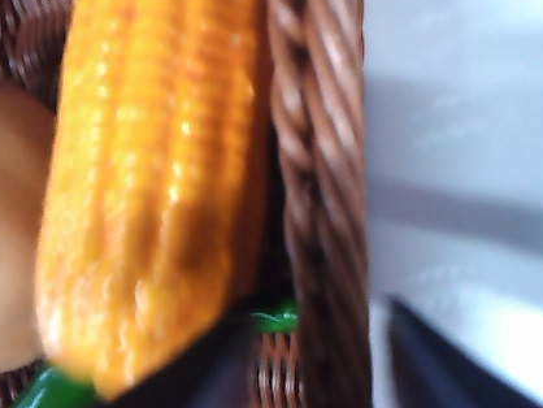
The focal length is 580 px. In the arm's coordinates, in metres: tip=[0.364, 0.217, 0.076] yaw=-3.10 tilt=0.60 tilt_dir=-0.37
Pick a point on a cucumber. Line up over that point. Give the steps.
Cucumber: pixel (51, 398)
Where the gripper would land: (425, 278)
Gap right in the image ~ -0.079 m
Gap up in the image ~ -0.030 m
Image right, in the arm's axes = (cos(yaw), sin(yaw)) = (cos(-3.10), sin(-3.10)) = (-0.999, -0.042)
Image up, in the arm's axes = (-sin(yaw), cos(yaw)) = (0.042, -0.999)
Move = gap right * image right + gap up * image up = -0.079 * (-0.999, -0.042) + (-0.030) * (0.042, -0.999) = (0.078, 0.033) m
Target = tip + move = (0.364, 0.217) + (0.078, 0.033) = (0.442, 0.250) m
Length of the move = sqrt(0.078**2 + 0.033**2) = 0.085 m
Already lined up (within 0.02 m)? 0.085 >= 0.02, so no
